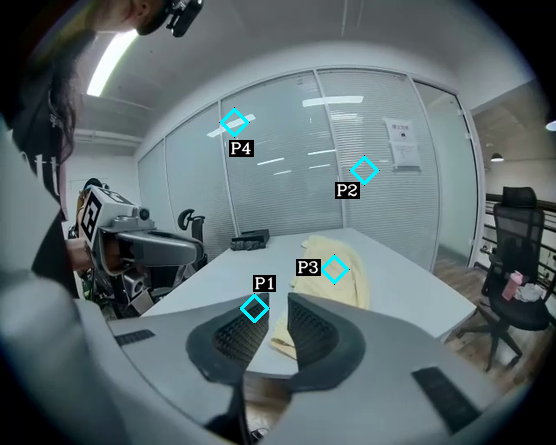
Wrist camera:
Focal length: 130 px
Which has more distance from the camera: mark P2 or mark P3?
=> The farther one is mark P2.
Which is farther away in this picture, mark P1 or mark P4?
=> mark P4
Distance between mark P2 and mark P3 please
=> Just about 97.2 centimetres.
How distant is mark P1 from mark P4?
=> My estimate is 162.2 centimetres.
